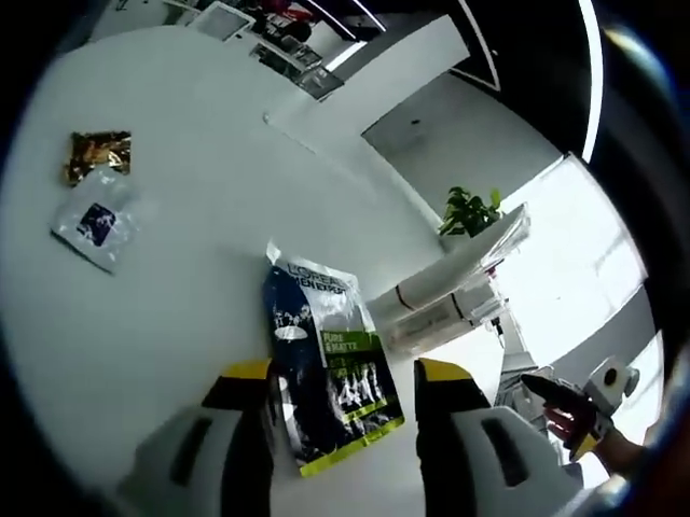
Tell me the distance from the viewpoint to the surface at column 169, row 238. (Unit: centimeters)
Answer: roughly 10.7 centimeters
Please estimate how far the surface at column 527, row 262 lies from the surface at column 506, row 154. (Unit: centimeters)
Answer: roughly 131.4 centimeters
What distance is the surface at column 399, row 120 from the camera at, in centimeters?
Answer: roughly 299.5 centimeters
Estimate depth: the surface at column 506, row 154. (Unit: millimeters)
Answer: roughly 2051 millimeters
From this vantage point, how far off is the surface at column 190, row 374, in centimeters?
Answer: roughly 8.0 centimeters
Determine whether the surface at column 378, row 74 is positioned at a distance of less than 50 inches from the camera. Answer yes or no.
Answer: no
